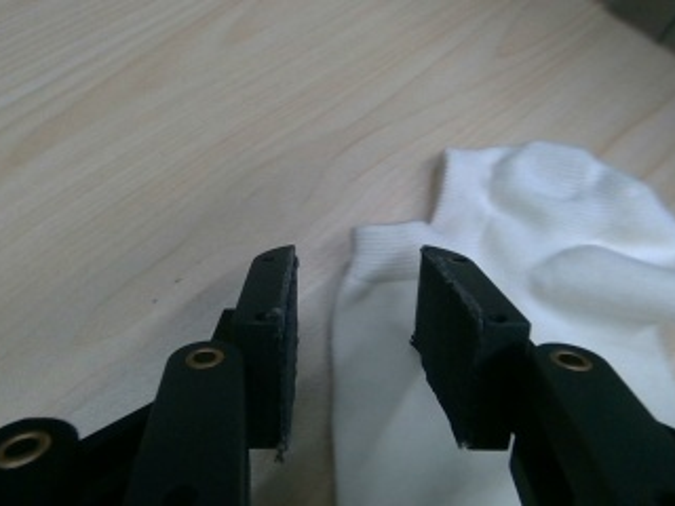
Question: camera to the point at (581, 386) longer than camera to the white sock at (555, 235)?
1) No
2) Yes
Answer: 1) No

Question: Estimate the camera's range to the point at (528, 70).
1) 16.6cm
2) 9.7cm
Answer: 1) 16.6cm

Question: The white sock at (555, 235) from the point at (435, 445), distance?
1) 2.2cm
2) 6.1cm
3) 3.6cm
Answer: 2) 6.1cm

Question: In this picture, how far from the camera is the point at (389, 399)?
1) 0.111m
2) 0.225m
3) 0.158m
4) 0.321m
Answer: 1) 0.111m

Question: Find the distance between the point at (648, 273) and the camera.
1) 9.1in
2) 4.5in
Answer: 2) 4.5in

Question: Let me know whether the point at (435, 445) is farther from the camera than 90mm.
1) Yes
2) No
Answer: 1) Yes

